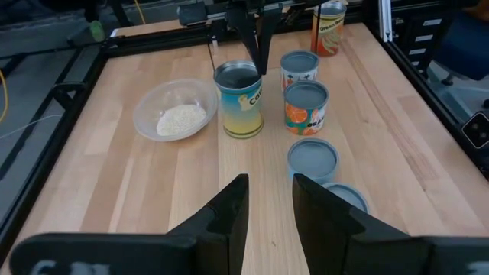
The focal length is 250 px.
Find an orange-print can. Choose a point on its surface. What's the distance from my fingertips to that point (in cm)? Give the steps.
Where the fingertips would meet: pixel (269, 183), depth ≈ 11.0 cm
Orange-print can: pixel (326, 33), depth ≈ 54.0 cm
Ahead = object depth - fingertip depth = 54.0 - 11.0 = 43.0 cm
Right of the fingertips ≈ 16.6 cm
Down from the fingertips ≈ -25.2 cm
Total distance = √(ahead² + right² + down²) = √(43.0² + 16.6² + (-25.2)²) = 52.5 cm
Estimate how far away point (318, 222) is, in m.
0.076
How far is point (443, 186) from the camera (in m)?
0.357
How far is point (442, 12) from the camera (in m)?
0.650
